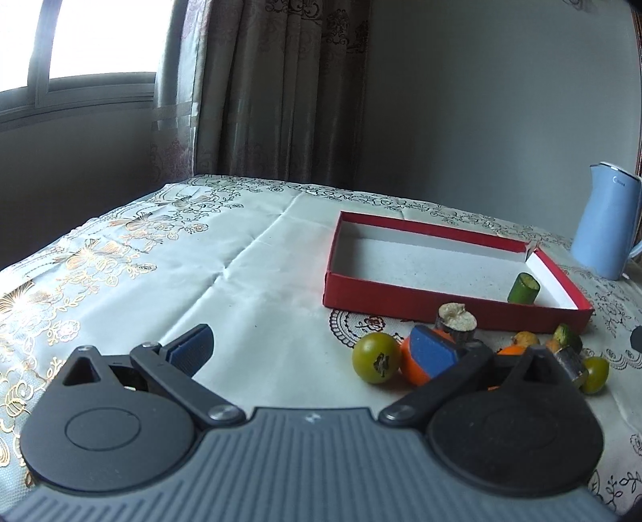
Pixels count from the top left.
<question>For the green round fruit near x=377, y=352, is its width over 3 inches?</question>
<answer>Nope.</answer>
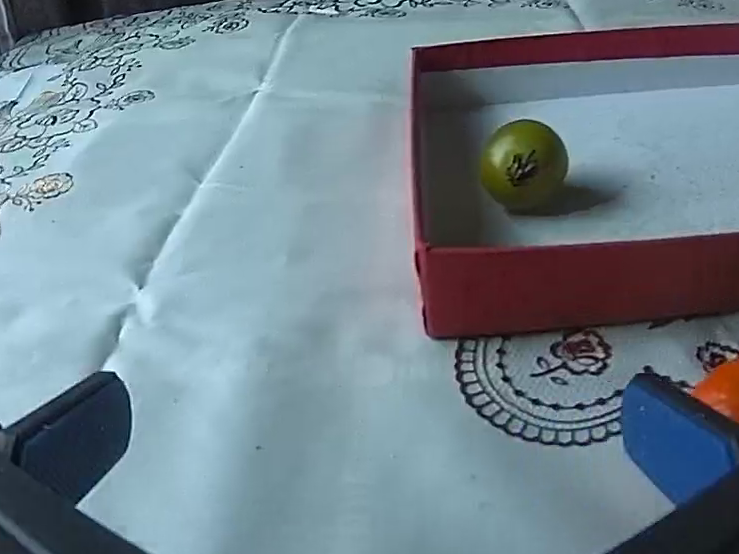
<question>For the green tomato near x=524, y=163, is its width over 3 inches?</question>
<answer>Nope.</answer>
